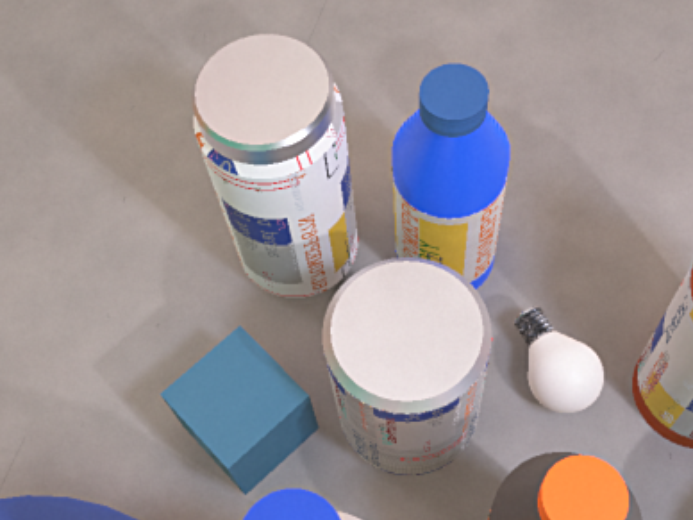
Query: Along the viewing direction, how far away is the jar located at (279, 161)? I need it in cm.
Result: About 42.9cm.
Query: Estimate the distance between the camera and the bottle located at (450, 174). I need it in cm.
Result: About 44.3cm.
Query: Which sits closer to the camera, the surface at (36, 501) or the can located at (408, 363), in this frame?
Result: The can located at (408, 363).
